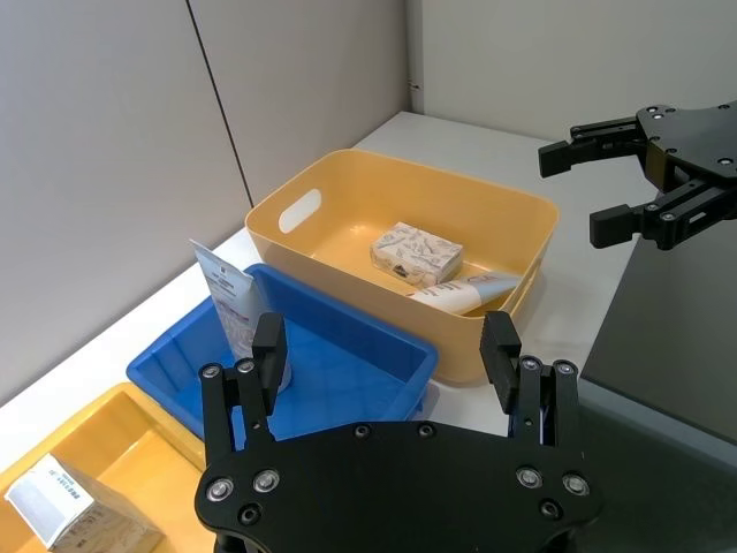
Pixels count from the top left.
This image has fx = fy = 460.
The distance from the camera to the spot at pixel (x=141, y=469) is 0.422 metres.
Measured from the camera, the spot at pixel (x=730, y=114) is 0.233 metres away.
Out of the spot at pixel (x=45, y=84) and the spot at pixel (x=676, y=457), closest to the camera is the spot at pixel (x=45, y=84).
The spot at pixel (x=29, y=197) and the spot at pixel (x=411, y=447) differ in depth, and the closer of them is the spot at pixel (x=411, y=447).
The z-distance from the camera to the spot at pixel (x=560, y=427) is 0.137 metres.
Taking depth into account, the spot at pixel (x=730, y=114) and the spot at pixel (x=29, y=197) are 0.538 metres apart.
